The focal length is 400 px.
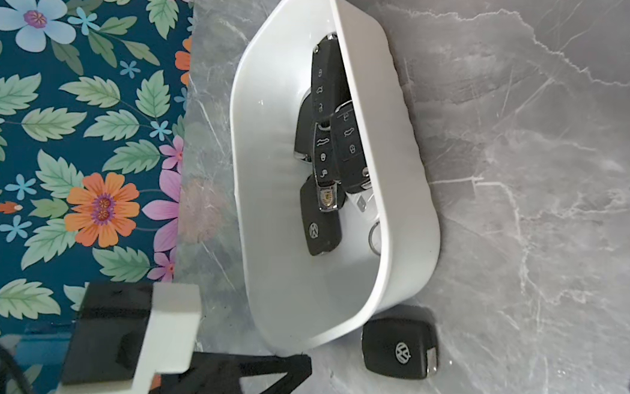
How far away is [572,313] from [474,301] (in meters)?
0.06

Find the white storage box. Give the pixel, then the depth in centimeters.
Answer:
(416, 181), 26.1 centimeters

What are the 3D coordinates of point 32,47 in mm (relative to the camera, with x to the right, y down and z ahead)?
(-381, -203, 671)

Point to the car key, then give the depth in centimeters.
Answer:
(399,352), 27.3 centimeters

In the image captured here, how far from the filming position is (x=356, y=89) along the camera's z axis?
24.5 centimetres

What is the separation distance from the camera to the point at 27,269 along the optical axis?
0.67m

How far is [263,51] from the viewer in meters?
0.38

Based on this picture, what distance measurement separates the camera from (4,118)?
65.6cm

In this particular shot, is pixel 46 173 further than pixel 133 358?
Yes

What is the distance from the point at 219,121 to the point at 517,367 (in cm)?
46.7

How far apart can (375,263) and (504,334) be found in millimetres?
110

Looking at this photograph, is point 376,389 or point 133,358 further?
point 376,389

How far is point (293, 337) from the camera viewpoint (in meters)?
0.30

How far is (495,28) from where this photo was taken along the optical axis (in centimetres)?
23.5

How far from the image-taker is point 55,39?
683 mm

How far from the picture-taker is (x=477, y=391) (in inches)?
9.45

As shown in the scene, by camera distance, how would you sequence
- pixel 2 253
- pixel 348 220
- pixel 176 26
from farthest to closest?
pixel 176 26, pixel 2 253, pixel 348 220

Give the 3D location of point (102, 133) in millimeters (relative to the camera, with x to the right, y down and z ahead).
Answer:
(-307, -97, 714)

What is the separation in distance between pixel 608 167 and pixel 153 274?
69.9cm
